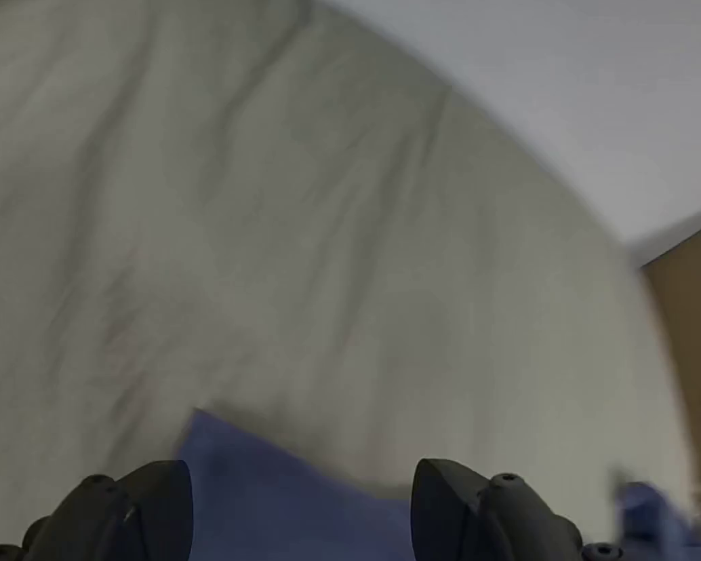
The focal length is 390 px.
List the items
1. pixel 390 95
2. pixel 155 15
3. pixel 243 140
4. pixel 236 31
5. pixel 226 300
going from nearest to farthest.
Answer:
pixel 226 300 < pixel 243 140 < pixel 155 15 < pixel 236 31 < pixel 390 95

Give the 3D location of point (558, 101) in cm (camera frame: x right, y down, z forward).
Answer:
(39.2, -33.1, 60.9)

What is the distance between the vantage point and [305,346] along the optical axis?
17.4cm

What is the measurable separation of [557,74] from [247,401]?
72.6 cm

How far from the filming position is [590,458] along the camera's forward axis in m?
0.28

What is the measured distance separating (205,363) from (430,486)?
9.6cm

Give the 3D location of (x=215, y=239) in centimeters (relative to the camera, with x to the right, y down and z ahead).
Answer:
(-6.4, -2.0, 17.5)

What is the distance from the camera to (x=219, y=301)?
0.16m

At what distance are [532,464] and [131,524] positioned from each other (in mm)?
248

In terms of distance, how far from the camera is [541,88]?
599 millimetres

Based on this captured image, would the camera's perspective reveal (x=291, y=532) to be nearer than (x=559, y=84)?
Yes

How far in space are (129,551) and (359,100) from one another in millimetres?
365

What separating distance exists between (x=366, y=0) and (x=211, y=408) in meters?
0.65

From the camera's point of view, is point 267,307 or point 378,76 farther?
point 378,76

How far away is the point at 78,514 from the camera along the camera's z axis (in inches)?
2.20

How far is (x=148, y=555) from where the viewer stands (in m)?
0.07

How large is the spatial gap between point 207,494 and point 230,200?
5.59 inches

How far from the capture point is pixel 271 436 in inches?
5.61

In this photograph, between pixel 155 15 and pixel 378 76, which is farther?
pixel 378 76

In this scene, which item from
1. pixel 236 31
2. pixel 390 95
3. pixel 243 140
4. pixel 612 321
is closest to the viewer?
pixel 243 140

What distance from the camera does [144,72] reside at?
20.7 cm

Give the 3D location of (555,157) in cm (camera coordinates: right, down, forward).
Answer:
(41.9, -25.1, 69.6)

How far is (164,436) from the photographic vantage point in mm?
119
